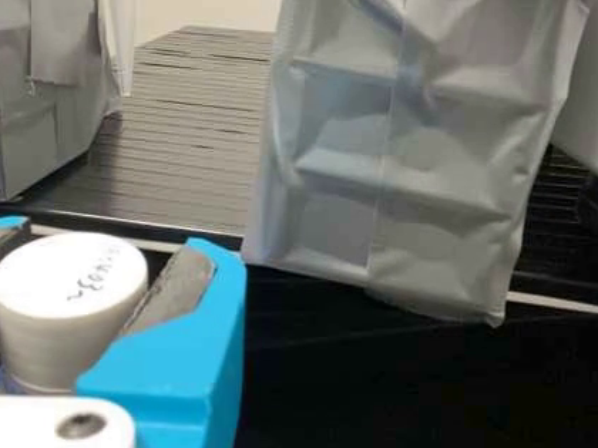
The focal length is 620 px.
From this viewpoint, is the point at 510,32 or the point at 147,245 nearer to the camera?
the point at 510,32

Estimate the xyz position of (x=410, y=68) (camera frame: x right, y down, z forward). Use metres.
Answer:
(0.033, -0.046, 0.184)

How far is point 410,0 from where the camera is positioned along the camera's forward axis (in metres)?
0.17

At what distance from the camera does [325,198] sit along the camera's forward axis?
20.9 centimetres

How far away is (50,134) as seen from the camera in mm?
285

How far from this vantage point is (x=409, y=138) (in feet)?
0.64

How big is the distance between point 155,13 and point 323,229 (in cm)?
62.1

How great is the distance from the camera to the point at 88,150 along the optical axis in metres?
0.34

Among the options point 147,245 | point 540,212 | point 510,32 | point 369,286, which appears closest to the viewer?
point 510,32

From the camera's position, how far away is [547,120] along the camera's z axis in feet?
0.60

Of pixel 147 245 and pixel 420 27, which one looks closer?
pixel 420 27

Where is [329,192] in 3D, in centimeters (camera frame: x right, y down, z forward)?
(1.0, -1.1, 20.8)

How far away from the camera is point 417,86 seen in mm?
186

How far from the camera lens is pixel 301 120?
7.80 inches

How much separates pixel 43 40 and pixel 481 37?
18.7 centimetres

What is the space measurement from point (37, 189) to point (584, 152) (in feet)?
0.75

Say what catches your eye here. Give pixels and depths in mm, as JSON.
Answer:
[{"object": "shelf", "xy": [184, 164], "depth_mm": 325}]

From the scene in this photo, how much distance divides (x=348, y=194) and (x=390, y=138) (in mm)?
24
